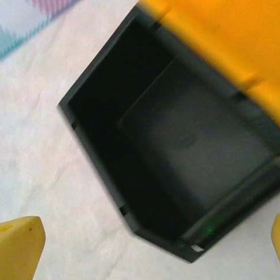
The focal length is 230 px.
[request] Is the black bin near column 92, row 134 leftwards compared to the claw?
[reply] yep
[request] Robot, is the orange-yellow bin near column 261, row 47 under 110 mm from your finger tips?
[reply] nope
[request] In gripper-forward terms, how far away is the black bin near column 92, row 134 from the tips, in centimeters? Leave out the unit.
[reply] 12.6
